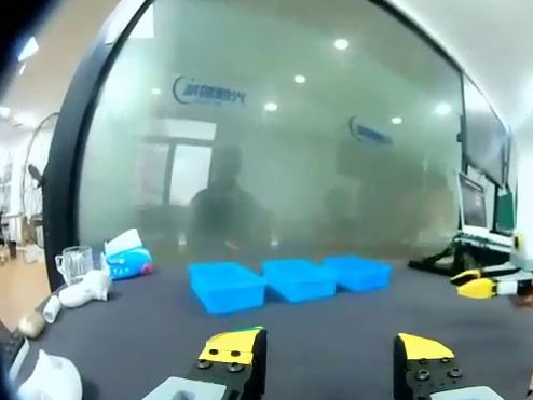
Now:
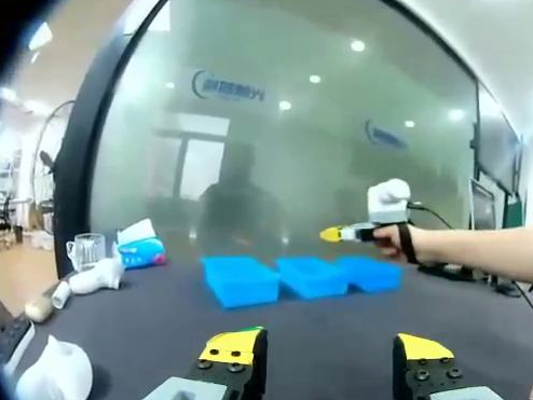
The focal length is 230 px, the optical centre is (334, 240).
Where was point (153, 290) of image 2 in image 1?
[144, 299]
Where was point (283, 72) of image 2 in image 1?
[266, 74]
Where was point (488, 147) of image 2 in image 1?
[475, 139]
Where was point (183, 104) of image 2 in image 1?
[170, 109]
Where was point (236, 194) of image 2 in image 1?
[225, 199]
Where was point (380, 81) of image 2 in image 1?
[364, 78]
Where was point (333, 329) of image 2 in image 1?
[324, 330]
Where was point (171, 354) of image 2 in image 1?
[162, 362]
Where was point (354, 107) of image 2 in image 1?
[339, 105]
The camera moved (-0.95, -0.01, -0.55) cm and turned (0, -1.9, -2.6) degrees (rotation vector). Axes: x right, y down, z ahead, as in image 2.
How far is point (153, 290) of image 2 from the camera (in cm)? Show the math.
Same point in image 1: (144, 299)
Lens distortion: too large to triangulate
Estimated depth ≈ 37.2 cm
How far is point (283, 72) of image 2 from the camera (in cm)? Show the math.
Same point in image 1: (266, 74)
Lens distortion: too large to triangulate
Estimated depth ≈ 60.8 cm
